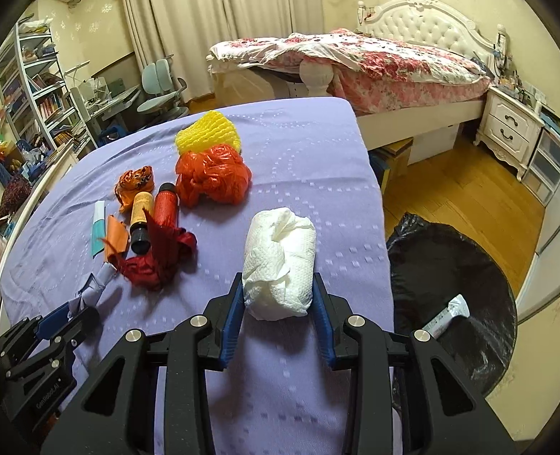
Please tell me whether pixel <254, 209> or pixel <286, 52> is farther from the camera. Of the two, pixel <254, 209> and pixel <286, 52>, the farther is pixel <286, 52>.
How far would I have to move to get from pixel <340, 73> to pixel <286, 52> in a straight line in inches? The real-world distance between pixel <340, 73> and pixel <286, 52> is approximately 6 inches.
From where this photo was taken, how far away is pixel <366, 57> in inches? The camera sees pixel <366, 57> at a depth of 20 inches.
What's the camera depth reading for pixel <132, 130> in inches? The depth of pixel <132, 130> is 80 inches.
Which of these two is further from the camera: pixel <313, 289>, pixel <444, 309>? Of pixel <313, 289> and pixel <444, 309>, the more remote from the camera is pixel <444, 309>.
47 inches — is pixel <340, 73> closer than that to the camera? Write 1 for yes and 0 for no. 1
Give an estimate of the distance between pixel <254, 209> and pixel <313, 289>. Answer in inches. Taking depth into account, pixel <254, 209> and pixel <313, 289> are 4 inches apart.
